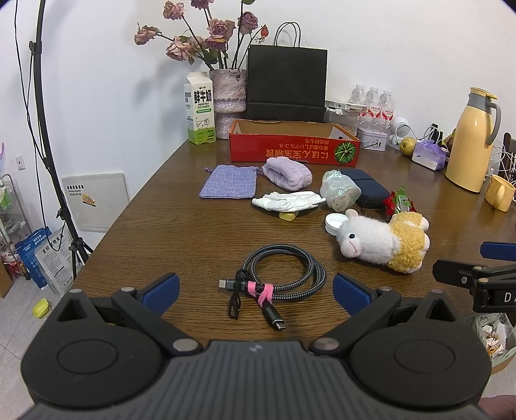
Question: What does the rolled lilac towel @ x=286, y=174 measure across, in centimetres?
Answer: Something like 5.5 cm.

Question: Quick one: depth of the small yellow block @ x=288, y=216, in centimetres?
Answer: Depth: 35.2 cm.

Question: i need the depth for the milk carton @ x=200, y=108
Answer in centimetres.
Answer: 66.4 cm.

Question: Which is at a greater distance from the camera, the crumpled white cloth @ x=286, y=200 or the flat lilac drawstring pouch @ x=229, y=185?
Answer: The flat lilac drawstring pouch.

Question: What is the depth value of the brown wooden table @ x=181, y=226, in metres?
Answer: Around 0.341 m.

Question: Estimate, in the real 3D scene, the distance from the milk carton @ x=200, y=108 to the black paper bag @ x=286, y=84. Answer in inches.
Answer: Estimated: 11.0 in.

